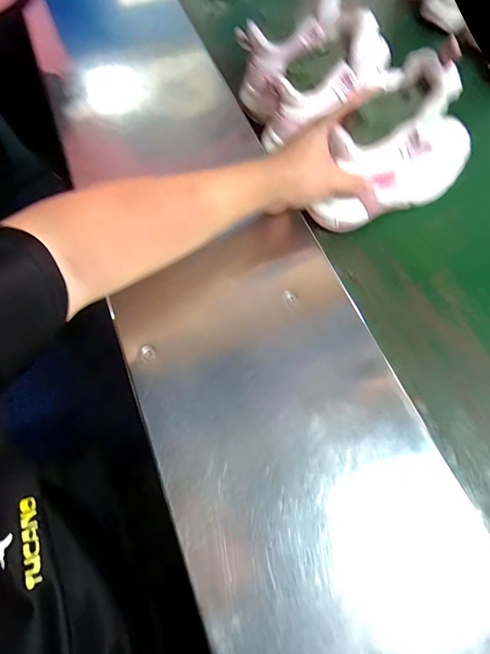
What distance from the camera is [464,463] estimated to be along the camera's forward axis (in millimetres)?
343

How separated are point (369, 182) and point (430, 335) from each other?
17.4 centimetres

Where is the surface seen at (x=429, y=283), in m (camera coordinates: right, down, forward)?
(0.213, -0.051, 0.404)

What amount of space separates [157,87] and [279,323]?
101.4 centimetres

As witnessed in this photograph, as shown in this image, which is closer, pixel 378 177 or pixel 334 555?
pixel 334 555

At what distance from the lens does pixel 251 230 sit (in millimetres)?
429

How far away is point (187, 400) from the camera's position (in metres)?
0.39

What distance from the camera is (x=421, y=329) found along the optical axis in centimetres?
38.0

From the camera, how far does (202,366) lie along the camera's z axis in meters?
0.40

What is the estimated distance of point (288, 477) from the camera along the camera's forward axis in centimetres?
34.0

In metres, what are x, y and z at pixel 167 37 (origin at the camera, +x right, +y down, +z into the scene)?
(-0.214, -0.804, 0.973)

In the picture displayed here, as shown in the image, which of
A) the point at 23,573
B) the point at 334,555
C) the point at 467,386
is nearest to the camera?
the point at 23,573

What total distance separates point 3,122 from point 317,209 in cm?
69.8

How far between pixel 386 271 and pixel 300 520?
285mm

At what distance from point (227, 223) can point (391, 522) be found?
0.31m

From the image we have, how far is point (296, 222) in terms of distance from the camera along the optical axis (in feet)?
1.40

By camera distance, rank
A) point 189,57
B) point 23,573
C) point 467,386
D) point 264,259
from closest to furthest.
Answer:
point 23,573, point 467,386, point 264,259, point 189,57

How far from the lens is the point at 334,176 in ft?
1.14

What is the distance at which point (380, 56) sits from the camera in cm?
49.5

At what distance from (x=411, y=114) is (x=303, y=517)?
38.8 centimetres

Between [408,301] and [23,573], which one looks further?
[408,301]

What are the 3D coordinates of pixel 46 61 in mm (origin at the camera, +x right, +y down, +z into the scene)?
(-353, -472, 622)
